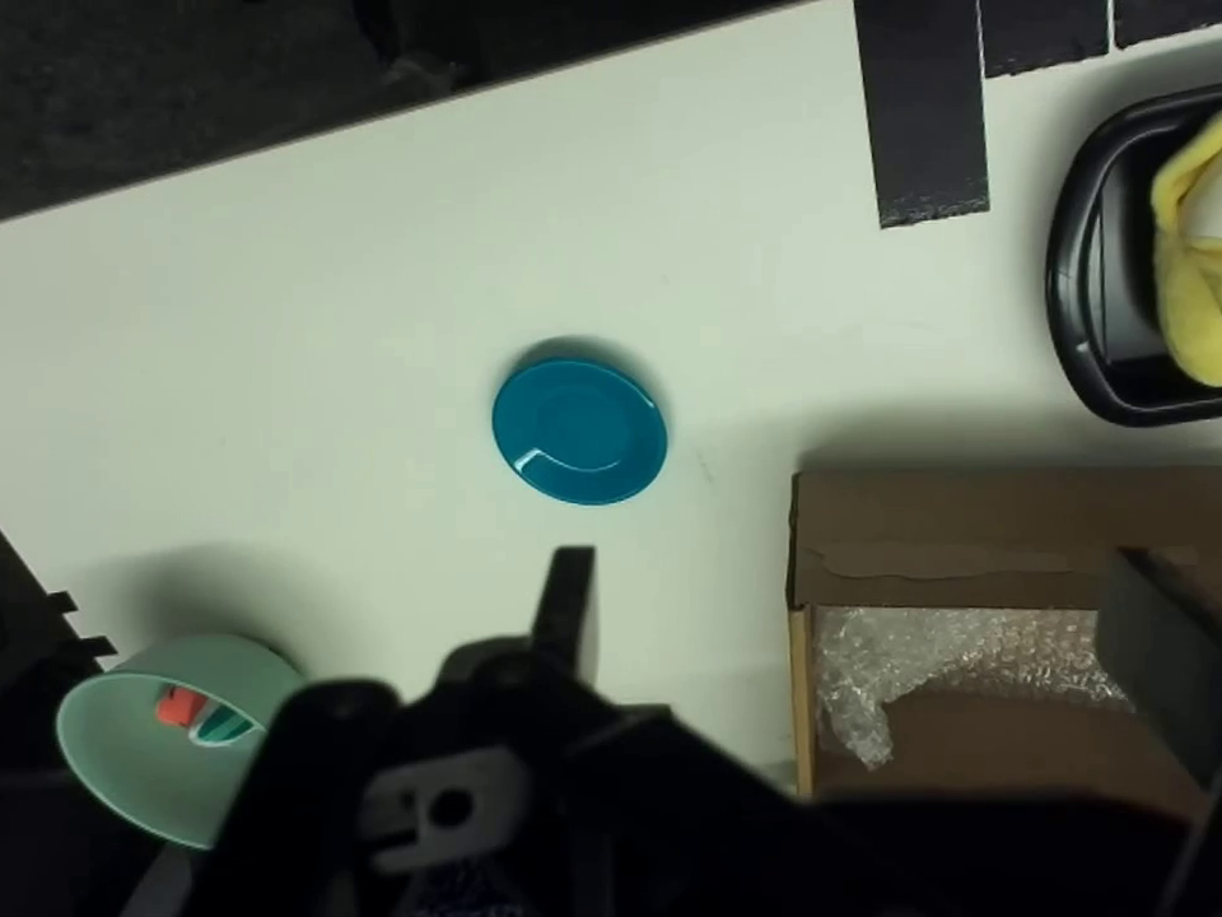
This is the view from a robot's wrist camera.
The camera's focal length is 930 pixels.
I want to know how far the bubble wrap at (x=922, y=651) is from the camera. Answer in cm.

49.7

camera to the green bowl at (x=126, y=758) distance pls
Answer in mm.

641

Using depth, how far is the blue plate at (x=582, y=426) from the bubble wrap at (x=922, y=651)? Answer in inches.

8.7

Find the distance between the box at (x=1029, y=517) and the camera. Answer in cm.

45.5

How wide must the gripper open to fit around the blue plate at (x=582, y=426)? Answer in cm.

10.0

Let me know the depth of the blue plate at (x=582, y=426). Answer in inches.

20.5

